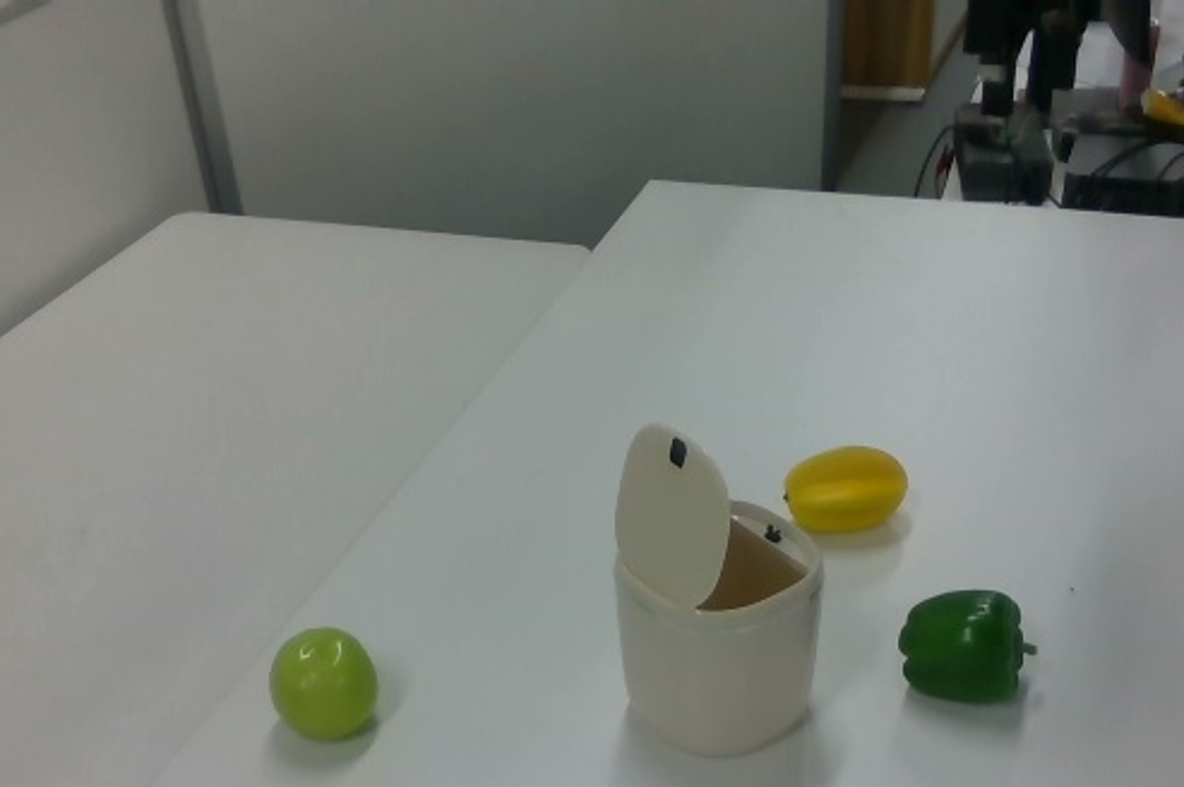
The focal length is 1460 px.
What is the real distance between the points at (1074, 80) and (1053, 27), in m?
0.041
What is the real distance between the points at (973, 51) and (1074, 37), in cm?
12.1
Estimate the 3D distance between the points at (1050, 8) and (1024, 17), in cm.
3.8
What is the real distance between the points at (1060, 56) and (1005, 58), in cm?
10.2
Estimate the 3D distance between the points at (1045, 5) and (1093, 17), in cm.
7.4
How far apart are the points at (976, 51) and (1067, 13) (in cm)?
10.6
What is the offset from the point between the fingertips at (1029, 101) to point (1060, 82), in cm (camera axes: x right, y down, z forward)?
3.1, -2.2, 2.3
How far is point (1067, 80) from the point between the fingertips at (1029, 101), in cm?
4.5
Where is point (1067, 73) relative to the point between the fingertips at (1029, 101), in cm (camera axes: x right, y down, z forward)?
3.4, -2.7, 1.7
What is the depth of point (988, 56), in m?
1.001
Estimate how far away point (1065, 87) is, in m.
1.092
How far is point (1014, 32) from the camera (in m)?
1.007
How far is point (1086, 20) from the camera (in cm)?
106.8
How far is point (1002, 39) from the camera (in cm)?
99.4
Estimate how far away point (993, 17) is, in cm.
98.7
